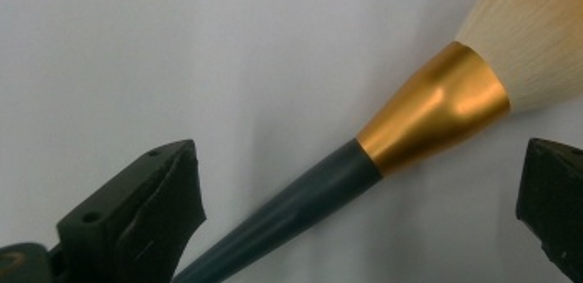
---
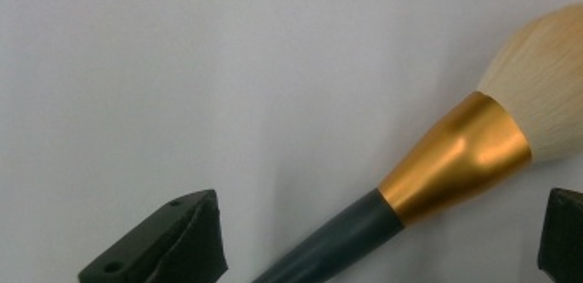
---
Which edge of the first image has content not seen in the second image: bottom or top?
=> Bottom
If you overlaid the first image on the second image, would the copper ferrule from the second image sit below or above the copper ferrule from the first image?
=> Below
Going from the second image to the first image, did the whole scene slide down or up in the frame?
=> Up
